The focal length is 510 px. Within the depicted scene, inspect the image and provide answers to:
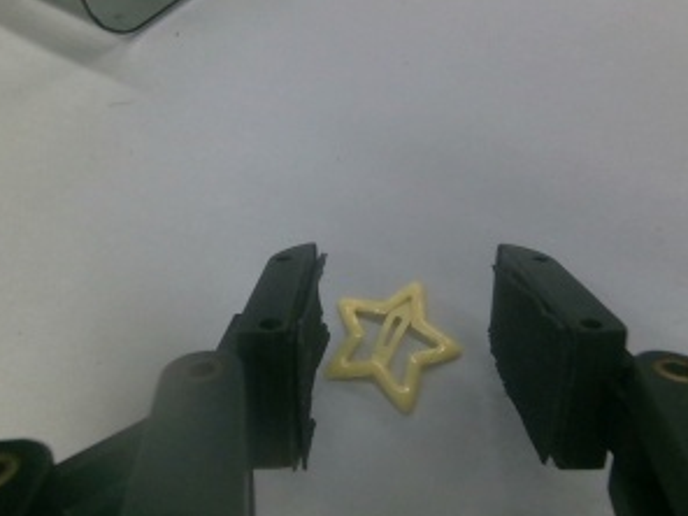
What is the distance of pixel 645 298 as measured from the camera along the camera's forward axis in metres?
0.116

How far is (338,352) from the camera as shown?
114 millimetres

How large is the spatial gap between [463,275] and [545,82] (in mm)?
77

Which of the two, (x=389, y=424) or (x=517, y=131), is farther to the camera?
(x=517, y=131)

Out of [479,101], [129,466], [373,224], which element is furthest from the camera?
[479,101]

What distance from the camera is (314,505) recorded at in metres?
0.098

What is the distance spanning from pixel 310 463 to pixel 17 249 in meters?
0.095

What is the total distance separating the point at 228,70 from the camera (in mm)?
168

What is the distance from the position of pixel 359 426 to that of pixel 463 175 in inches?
2.88

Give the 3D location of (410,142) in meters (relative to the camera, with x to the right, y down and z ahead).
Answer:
(0.019, -0.034, 0.146)

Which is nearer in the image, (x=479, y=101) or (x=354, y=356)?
(x=354, y=356)

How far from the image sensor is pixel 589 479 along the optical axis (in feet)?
0.316

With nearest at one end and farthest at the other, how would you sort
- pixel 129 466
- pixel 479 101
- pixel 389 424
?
pixel 129 466 < pixel 389 424 < pixel 479 101

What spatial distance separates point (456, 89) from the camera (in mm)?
157

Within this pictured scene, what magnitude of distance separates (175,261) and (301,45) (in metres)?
0.091

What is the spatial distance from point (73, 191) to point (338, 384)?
94mm

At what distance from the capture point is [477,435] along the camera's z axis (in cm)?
10.2

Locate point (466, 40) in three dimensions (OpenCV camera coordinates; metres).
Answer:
(0.042, -0.075, 0.171)

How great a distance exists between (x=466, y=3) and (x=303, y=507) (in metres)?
0.173

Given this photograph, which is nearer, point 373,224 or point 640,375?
point 640,375

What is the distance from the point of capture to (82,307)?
0.407 feet

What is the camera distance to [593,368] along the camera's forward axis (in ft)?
0.217

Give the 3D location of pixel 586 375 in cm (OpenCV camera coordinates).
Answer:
(3.2, 1.6, 6.6)
